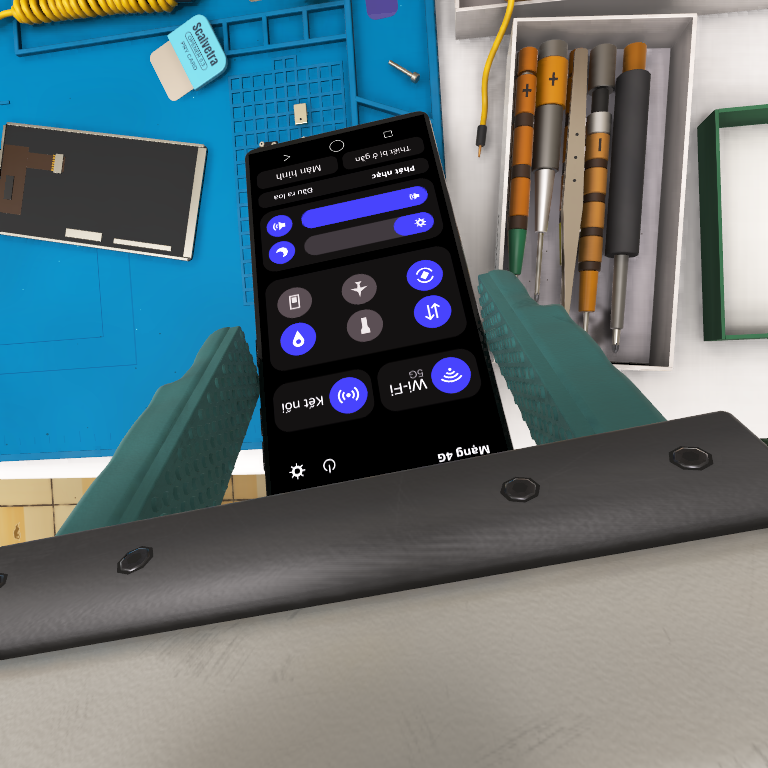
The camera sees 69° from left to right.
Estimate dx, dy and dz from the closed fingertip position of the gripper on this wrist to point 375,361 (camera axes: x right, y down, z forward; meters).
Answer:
(0.003, 0.010, -0.001)

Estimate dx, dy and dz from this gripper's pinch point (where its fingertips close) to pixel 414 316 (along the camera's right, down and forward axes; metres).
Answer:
(0.017, -0.006, 0.003)

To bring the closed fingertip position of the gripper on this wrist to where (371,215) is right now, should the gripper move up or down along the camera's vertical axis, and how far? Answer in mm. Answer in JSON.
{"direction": "up", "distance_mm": 46}

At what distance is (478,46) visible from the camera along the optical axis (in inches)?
11.70

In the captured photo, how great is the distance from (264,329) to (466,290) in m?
0.07

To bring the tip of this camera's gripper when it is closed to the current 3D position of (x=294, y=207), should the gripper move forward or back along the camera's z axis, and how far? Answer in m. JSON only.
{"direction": "forward", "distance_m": 0.029}

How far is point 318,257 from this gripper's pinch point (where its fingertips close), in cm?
3.9

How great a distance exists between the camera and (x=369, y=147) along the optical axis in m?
0.22

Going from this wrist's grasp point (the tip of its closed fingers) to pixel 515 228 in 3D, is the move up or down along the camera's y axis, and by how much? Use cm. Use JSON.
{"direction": "up", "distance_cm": 5.8}

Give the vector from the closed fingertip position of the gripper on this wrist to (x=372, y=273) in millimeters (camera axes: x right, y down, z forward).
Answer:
(2, -22, 12)

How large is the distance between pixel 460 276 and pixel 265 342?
0.07 meters

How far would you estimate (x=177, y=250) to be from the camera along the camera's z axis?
317 mm

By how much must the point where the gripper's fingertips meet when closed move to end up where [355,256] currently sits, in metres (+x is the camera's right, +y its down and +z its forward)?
(-0.004, -0.029, 0.016)

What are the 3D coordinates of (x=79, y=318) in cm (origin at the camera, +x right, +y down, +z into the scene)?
(-18.0, -3.9, 32.7)

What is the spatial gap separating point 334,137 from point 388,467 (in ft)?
0.46

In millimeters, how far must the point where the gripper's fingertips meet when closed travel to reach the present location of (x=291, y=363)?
27

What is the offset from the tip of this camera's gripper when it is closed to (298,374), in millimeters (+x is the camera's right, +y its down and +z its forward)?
(-22, 14, 1)

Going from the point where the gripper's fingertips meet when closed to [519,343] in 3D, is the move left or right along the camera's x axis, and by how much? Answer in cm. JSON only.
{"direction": "right", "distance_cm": 3.8}

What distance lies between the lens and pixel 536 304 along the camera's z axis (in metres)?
0.14

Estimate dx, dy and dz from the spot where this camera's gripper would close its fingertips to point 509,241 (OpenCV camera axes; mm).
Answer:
(68, -53, 86)
